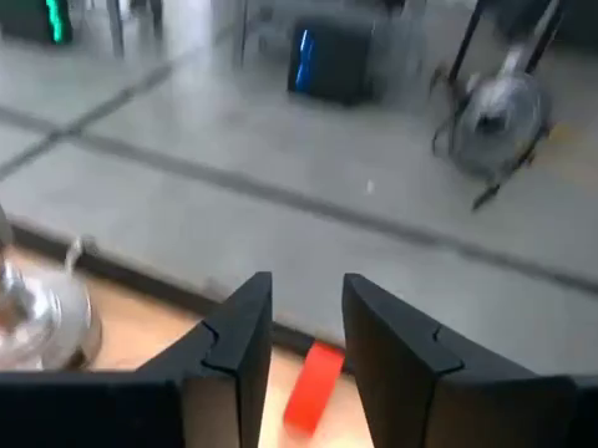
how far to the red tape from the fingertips The red tape is 0.203 metres away.
